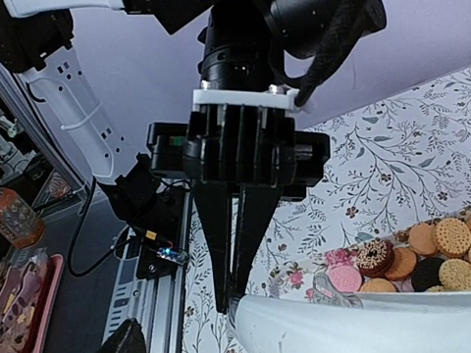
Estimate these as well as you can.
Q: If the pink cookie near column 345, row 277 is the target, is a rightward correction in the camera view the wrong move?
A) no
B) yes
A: A
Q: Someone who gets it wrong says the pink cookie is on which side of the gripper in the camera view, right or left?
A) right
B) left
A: B
